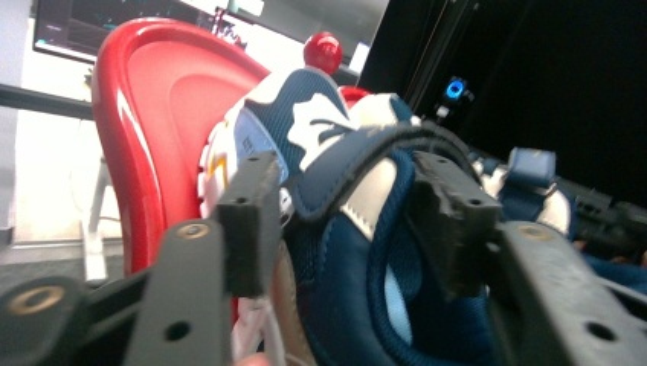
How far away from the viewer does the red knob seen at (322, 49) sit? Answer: Maybe 26.2 centimeters.
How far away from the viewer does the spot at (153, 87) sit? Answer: Maybe 18.1 centimeters.
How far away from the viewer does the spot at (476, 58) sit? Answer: Maybe 134.2 centimeters.
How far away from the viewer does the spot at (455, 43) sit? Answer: Maybe 135.1 centimeters.
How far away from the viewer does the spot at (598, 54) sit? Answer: Maybe 113.2 centimeters.
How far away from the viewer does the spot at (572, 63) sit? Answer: Maybe 117.7 centimeters.
